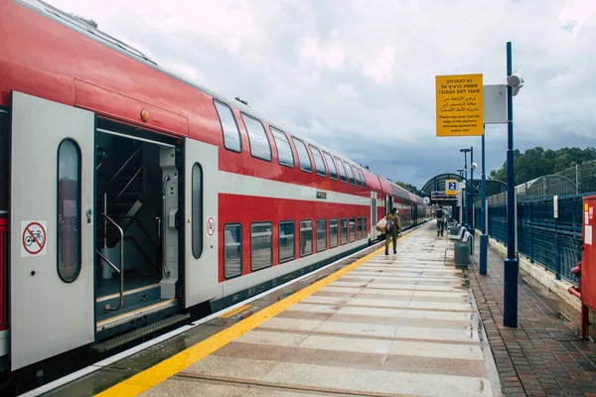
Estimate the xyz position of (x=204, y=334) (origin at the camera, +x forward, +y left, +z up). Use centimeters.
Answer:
(596, 119, -174)

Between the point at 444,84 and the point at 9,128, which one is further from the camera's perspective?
the point at 444,84

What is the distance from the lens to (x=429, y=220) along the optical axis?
245 feet

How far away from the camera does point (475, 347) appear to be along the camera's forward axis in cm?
552

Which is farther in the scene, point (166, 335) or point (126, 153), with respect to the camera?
point (126, 153)

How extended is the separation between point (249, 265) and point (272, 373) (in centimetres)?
367

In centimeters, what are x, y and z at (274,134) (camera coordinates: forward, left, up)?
(988, 49, 135)

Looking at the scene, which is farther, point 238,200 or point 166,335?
point 238,200

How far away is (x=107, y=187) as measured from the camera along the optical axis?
7.41m

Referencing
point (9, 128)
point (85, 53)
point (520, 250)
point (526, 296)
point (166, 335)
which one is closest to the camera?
point (9, 128)

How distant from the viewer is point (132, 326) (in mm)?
5426

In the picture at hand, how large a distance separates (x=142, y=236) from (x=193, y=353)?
273cm

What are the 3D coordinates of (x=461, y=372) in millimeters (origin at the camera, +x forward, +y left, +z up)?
(4691, -1634, -1743)

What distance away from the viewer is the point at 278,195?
31.4 ft

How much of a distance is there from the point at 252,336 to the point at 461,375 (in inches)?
99.2

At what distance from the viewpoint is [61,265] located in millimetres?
4230

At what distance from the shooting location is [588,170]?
796 centimetres

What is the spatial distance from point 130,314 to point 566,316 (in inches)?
244

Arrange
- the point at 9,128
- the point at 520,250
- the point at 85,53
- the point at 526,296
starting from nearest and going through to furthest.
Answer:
the point at 9,128 → the point at 85,53 → the point at 526,296 → the point at 520,250

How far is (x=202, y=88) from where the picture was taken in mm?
7258

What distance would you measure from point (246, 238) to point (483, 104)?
4361 mm

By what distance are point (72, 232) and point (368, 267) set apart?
9556mm

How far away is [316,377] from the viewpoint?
4562 mm
